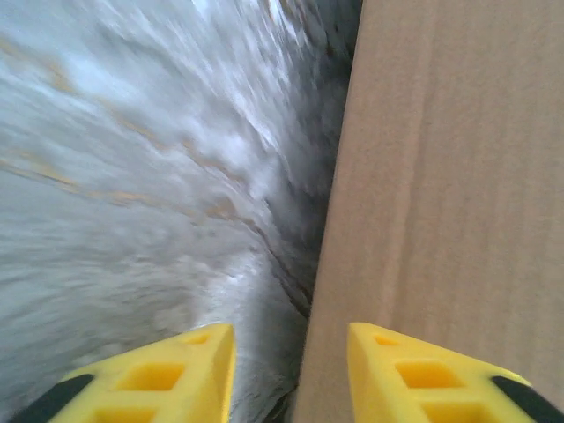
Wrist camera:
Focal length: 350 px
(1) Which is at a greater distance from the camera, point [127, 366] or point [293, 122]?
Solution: point [293, 122]
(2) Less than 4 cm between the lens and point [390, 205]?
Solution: no
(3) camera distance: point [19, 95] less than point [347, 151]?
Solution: yes
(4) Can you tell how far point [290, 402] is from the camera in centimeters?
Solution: 13.4
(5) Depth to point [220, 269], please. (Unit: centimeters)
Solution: 10.4
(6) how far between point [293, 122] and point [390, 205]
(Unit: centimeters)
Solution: 4.4
